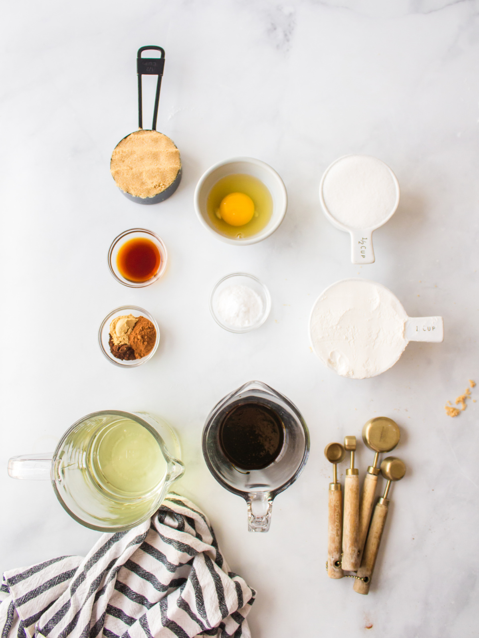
Is the glass measuring pitcher at column 109, row 468 nearer than 77 cm to the camera or not? Format: JSON
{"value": true}

Distance of the glass pitcher with molasses at column 255, row 447 from the lens? Report lengths in cm. Format: JSON
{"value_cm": 48.3}

I'm wondering how far the black measuring cup at column 159, row 71 is from the glass pitcher with molasses at column 255, row 447. Report lengths in cm. Format: JSON
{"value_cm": 41.6}

Tell me if the black measuring cup at column 159, row 71 is nearer to the camera than 30 cm. Format: JSON
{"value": false}

Estimate the camera's range to the brass measuring spoon at column 378, row 443. Report lengths in cm. Format: JSON
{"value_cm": 52.6}

Say the depth of the white ceramic bowl at column 246, row 169. Report lengths in cm. Format: JSON
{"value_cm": 52.7}

Please report the distance between the lens and the white measuring cup with flour at column 365, row 328. Report lengths in cm. Format: JSON
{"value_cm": 50.6}

